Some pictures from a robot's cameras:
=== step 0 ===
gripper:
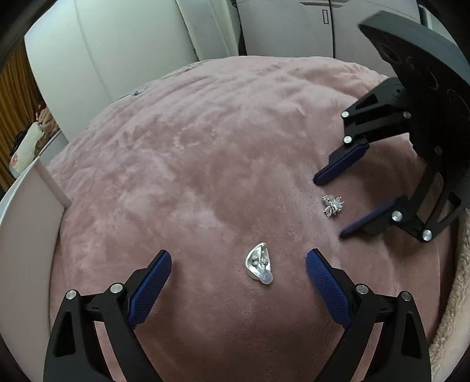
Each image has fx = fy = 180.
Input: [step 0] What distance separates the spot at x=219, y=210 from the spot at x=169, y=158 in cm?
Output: About 10.5 cm apart.
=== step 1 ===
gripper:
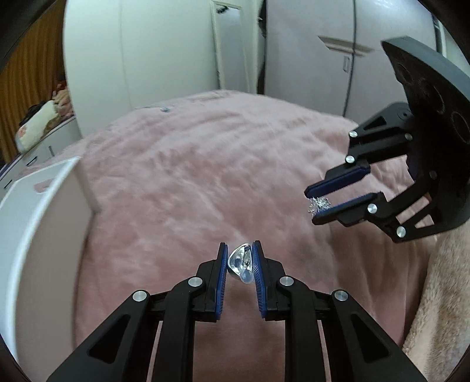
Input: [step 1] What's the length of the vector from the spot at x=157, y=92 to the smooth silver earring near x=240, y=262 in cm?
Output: It's about 139.2 cm.
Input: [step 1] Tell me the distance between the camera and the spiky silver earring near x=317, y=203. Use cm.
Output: Roughly 13.9 cm.
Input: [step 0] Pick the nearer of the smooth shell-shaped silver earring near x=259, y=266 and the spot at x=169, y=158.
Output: That would be the smooth shell-shaped silver earring near x=259, y=266.
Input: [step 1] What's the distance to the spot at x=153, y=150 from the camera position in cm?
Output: Approximately 35.0 cm.
